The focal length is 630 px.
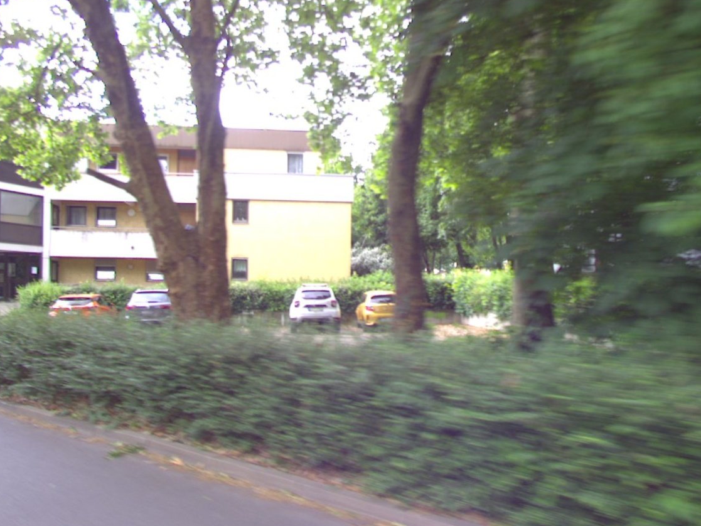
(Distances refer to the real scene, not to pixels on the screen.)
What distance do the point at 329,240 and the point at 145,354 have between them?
79.5ft

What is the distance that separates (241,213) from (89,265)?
28.7 feet

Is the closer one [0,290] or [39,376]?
[39,376]

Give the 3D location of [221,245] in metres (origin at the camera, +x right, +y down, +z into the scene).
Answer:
(-1.84, -0.23, 8.92)

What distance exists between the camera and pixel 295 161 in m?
32.3

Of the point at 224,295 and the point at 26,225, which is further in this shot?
the point at 26,225

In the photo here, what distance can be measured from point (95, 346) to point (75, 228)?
27.7m

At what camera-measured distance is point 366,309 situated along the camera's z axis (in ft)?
74.8

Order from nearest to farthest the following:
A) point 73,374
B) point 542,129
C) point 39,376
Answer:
point 542,129 → point 73,374 → point 39,376

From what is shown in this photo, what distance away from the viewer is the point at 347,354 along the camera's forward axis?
4.62 metres

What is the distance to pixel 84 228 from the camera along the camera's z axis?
1262 inches

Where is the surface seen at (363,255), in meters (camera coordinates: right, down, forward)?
(0.90, -0.48, 44.42)

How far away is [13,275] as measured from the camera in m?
32.5

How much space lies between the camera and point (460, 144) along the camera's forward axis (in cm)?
791

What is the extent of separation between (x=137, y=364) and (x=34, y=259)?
30282 millimetres

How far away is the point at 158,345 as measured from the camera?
18.7 feet

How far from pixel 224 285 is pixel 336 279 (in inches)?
843

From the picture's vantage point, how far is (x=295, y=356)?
484 cm

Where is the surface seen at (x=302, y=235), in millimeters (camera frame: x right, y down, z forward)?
(-2317, -1282, 30206)

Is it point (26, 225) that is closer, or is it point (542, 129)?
point (542, 129)

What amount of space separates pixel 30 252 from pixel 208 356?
28.0 metres

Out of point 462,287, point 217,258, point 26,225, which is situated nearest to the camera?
point 217,258

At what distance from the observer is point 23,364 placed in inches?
304
